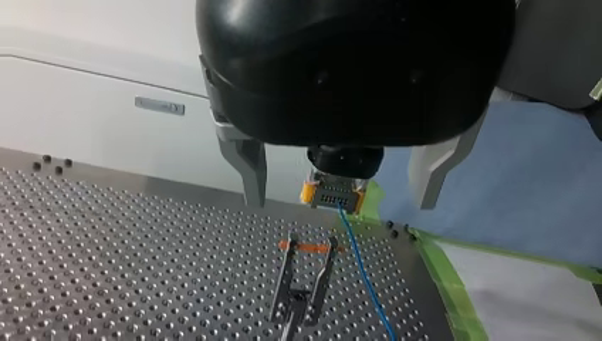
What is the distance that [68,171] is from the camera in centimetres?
61.4

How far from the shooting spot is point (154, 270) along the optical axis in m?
0.457

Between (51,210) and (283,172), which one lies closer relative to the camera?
(51,210)

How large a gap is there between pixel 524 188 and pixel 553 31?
0.458m

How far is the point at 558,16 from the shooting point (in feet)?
3.555

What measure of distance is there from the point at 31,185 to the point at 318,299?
1.522 ft

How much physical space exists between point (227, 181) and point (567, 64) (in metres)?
0.903

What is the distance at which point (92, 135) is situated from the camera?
3.549 ft

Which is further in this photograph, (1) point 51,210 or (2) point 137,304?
(1) point 51,210

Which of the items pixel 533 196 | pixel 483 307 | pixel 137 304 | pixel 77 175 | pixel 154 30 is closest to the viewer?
pixel 137 304

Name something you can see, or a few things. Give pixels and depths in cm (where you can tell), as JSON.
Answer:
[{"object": "forked clip", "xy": [300, 294], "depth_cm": 27.7}, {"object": "orange band", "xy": [308, 247]}]

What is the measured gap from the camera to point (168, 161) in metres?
1.124

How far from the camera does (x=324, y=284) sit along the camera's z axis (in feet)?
0.880

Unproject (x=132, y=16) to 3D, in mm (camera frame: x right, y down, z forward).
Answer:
(-484, -468, 1211)

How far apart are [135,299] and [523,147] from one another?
2.975 feet

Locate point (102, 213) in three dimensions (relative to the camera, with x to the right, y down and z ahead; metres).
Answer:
(-0.250, 0.037, 0.534)

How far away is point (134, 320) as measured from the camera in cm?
38.9

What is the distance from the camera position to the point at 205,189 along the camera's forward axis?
657 millimetres
